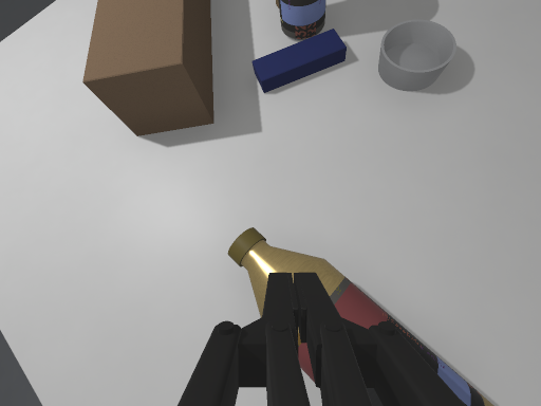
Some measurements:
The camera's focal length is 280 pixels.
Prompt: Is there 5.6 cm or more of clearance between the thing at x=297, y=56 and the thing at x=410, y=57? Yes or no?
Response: no

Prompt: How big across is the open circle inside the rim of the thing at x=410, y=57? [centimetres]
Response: 6.4 cm

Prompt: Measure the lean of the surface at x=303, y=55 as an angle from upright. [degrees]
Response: 90 degrees

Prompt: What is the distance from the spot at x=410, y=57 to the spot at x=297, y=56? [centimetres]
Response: 12.1 cm

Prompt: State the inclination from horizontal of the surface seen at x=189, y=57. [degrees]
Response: 90 degrees

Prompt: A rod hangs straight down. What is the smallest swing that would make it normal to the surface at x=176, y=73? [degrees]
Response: 90 degrees

